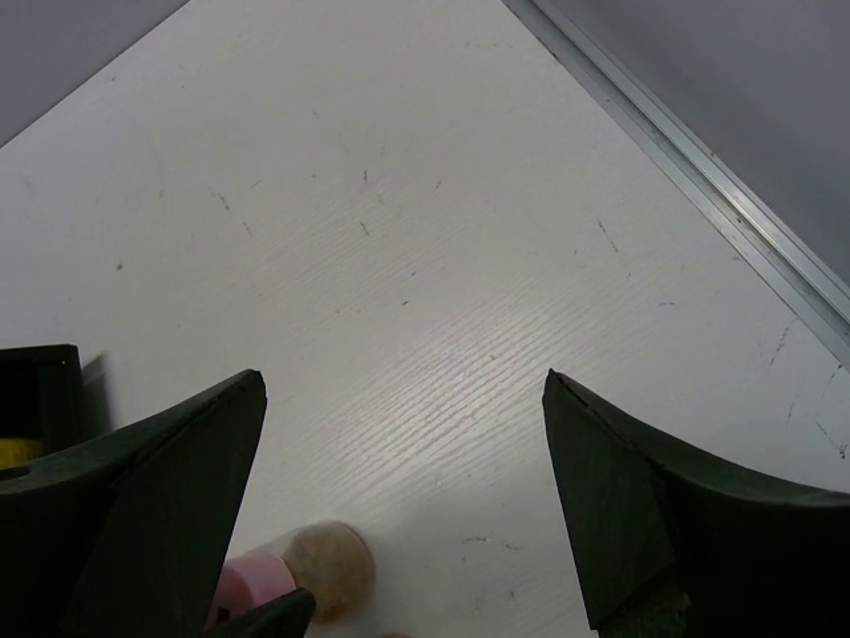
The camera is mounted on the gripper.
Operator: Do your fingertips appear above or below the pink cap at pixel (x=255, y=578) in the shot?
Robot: Above
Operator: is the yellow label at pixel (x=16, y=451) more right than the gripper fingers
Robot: No
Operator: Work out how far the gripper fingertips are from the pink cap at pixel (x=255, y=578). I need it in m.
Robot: 0.156 meters
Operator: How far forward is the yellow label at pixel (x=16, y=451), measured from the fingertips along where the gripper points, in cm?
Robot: 8.1 centimeters
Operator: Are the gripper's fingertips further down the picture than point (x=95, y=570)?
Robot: No
